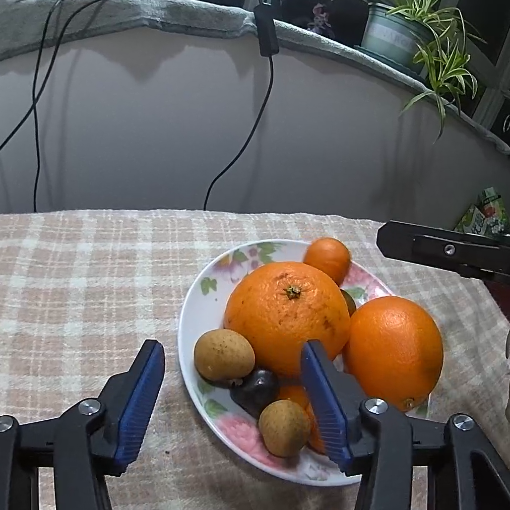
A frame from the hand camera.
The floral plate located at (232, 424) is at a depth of 0.137 m.
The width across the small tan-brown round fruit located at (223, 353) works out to 0.029 m.
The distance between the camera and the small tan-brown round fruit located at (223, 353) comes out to 0.141 m.
